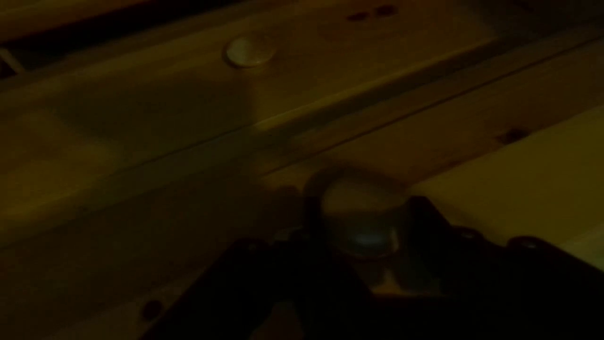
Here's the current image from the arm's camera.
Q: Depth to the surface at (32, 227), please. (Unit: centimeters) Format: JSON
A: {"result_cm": 24.9}
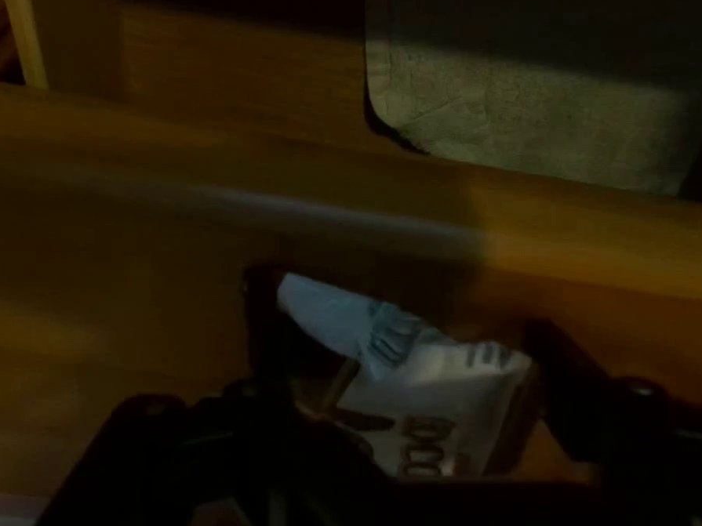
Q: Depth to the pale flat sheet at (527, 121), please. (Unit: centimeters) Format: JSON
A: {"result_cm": 38.1}
